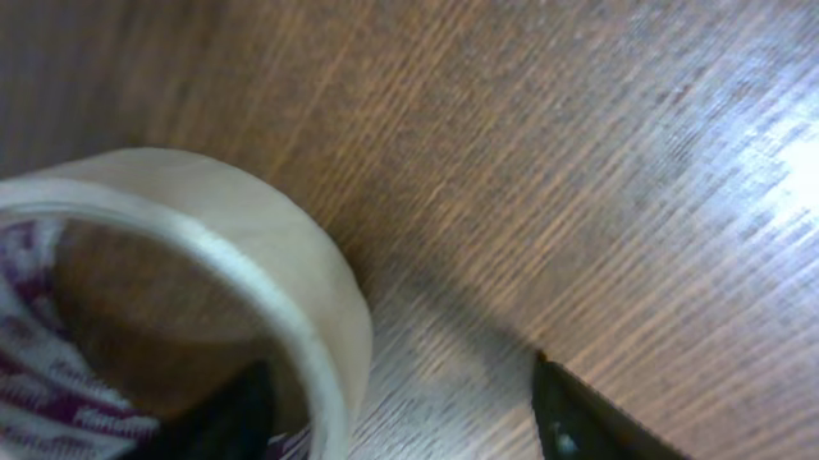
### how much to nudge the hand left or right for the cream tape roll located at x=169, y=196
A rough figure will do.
Left 4 cm.

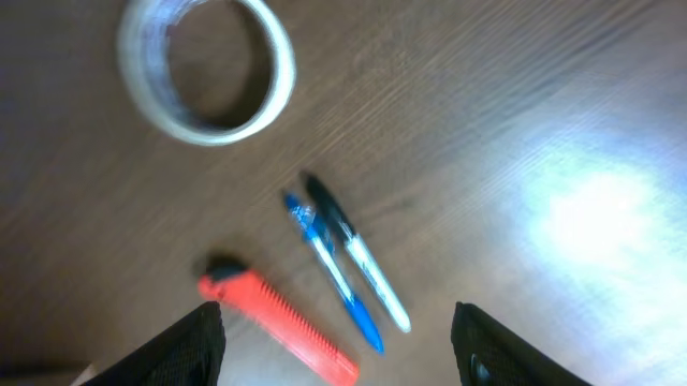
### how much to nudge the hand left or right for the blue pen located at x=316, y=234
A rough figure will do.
Left 2 cm.

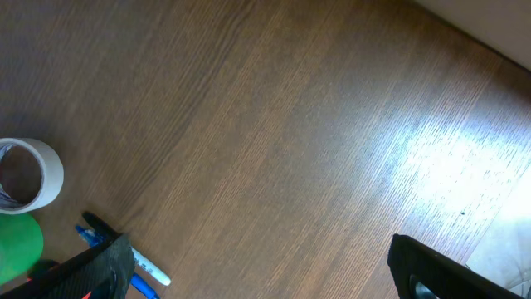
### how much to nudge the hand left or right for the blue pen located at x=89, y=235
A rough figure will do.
Left 22 cm.

